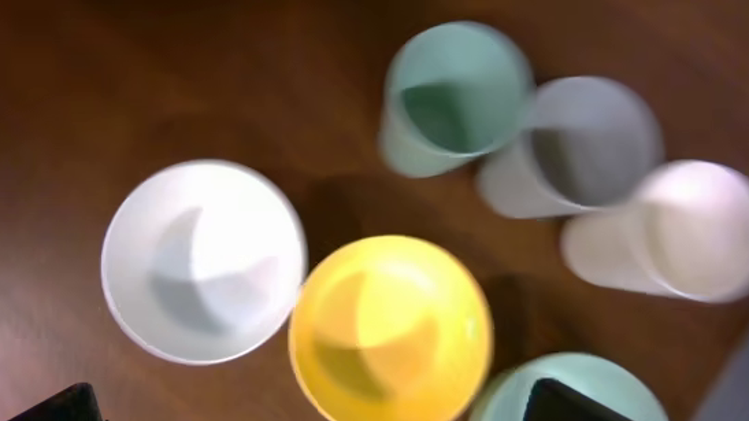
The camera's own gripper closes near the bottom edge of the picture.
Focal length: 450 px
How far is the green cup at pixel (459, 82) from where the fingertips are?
It measures 25.7 cm.
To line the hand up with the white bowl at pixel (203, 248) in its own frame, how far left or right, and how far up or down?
You'd move 8.0 cm left and 6.4 cm down.
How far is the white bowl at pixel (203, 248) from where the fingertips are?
It measures 23.0 cm.
